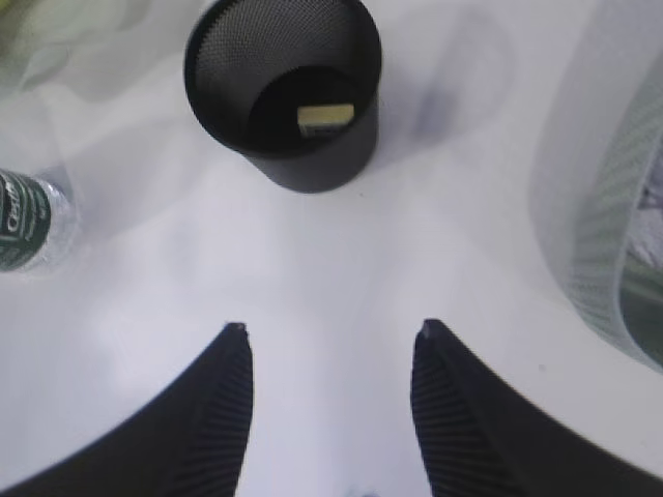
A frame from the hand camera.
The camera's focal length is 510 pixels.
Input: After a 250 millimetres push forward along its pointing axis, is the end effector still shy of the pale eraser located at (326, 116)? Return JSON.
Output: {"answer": false}
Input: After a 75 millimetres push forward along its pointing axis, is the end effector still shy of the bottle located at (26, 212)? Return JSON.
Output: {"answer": true}
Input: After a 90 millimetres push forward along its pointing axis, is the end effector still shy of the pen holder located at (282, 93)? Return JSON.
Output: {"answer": true}
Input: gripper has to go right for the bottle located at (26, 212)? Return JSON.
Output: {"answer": false}
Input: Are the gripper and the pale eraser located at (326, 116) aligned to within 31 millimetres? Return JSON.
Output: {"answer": true}
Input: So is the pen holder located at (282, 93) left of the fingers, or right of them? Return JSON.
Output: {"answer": "left"}
